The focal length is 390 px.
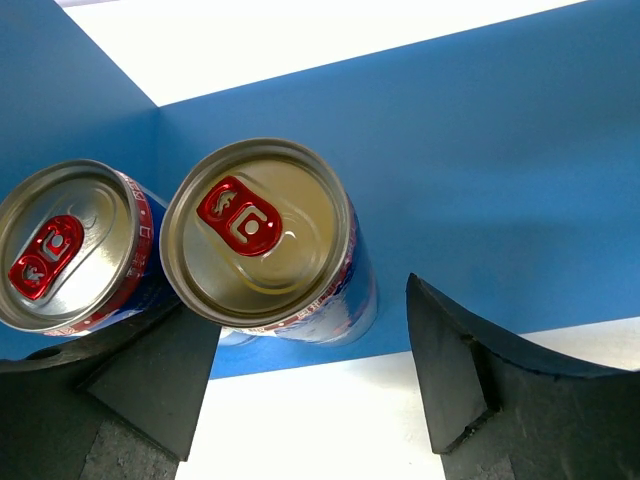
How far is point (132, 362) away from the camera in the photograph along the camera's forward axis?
0.269ft

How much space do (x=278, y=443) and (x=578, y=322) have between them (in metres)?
0.173

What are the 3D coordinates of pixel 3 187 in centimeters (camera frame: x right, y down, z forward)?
(-13.2, -2.0, 15.8)

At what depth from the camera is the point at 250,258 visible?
0.098 meters

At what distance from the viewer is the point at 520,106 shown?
0.240m

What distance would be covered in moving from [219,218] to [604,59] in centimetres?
26.4

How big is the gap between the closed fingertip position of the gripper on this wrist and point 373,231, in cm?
9.3

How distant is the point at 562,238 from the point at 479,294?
5.5cm

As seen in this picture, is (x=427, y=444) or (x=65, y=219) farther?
(x=427, y=444)

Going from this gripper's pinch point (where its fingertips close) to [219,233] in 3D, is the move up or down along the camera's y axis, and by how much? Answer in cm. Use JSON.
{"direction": "up", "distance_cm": 2.0}

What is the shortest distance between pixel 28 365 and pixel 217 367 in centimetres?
16.9

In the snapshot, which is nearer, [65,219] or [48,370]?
[48,370]

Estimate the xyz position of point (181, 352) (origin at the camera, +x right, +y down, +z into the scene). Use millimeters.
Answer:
(-40, 32, 108)

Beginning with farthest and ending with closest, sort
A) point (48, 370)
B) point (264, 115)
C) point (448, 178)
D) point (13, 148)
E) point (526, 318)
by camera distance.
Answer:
point (264, 115) > point (448, 178) > point (526, 318) > point (13, 148) > point (48, 370)

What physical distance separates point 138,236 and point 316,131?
176 millimetres

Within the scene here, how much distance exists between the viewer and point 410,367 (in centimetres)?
21.8

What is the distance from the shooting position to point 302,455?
0.214m

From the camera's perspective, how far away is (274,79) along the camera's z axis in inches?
11.24

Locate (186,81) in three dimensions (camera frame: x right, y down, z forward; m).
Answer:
(-0.110, -0.122, 0.304)

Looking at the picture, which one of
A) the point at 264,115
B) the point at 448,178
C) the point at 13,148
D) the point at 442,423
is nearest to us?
the point at 442,423

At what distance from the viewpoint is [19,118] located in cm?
17.0

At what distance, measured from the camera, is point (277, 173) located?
0.337ft

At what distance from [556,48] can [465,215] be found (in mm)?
129

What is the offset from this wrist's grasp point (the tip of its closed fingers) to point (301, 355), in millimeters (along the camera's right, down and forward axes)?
(-10, 48, 72)

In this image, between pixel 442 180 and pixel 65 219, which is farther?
pixel 442 180

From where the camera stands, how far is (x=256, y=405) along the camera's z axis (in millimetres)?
226

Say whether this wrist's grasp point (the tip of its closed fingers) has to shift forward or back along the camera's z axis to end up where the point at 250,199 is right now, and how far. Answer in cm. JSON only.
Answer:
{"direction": "back", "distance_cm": 4.9}
